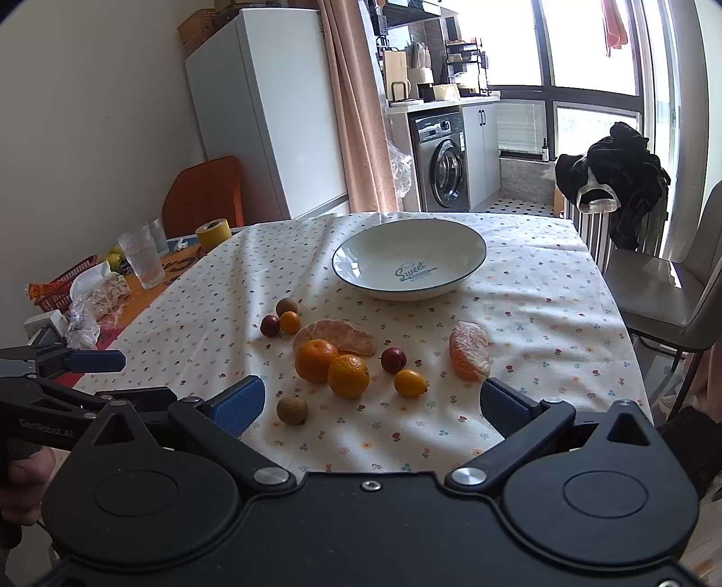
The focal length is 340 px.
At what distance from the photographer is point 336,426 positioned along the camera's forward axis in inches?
10.82

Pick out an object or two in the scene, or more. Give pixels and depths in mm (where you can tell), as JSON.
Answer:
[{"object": "grey chair", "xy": [668, 289]}, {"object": "white bowl", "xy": [409, 260], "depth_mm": 488}, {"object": "yellow tape roll", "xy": [213, 234], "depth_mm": 692}, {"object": "clear glass", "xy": [141, 262]}]

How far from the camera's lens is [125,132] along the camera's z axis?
3.365ft

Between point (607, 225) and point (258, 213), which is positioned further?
point (258, 213)

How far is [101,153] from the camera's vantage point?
966 millimetres

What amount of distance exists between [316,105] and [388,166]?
0.44 meters

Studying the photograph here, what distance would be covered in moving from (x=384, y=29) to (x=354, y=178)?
0.96 meters

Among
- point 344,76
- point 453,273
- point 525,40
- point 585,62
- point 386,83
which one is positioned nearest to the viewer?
point 453,273

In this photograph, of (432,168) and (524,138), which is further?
(524,138)

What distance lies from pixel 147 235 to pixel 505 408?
2.307 ft

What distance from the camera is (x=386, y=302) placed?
16.49 inches

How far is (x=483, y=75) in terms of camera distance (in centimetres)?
225.1

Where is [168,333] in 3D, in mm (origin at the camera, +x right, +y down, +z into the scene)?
(-303, 53, 438)

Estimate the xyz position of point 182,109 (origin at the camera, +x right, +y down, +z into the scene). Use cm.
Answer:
(-87.3, -87.0, 120.0)

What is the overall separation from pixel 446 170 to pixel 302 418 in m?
1.98

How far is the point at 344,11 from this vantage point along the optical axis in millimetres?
1034

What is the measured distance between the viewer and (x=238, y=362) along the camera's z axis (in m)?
0.36

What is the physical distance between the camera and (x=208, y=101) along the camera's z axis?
1.15 metres
